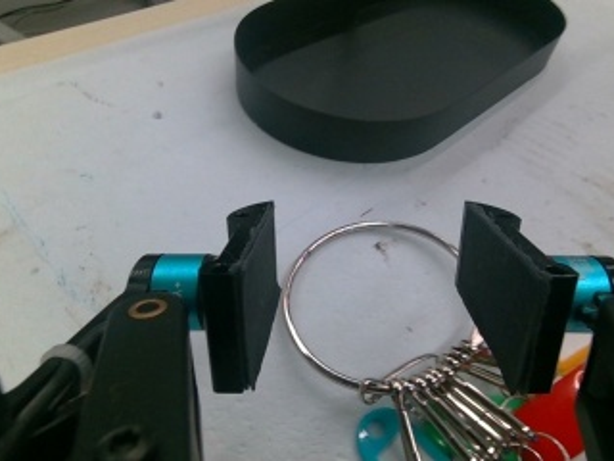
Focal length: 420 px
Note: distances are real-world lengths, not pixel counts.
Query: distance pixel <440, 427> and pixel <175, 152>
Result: roughly 18.8cm
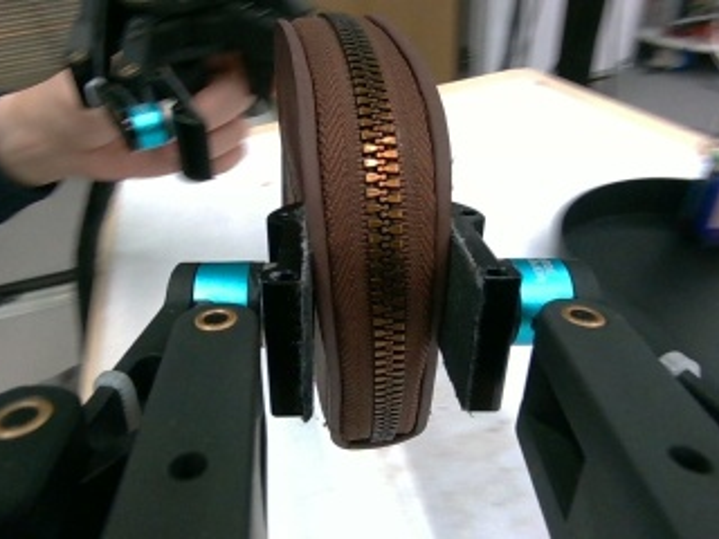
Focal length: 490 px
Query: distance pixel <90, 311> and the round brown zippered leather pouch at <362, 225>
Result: roughly 32.2cm
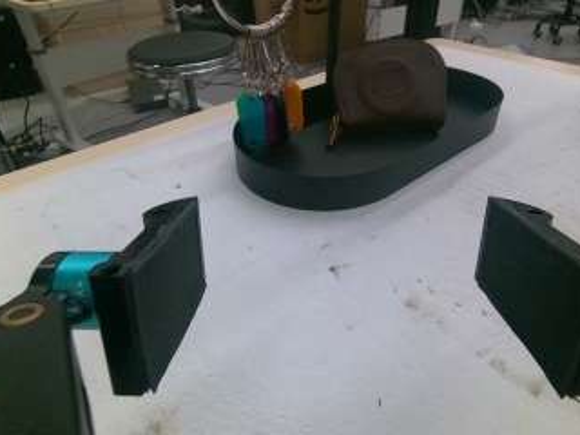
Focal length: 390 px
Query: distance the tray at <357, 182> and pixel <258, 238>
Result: roughly 8.1cm
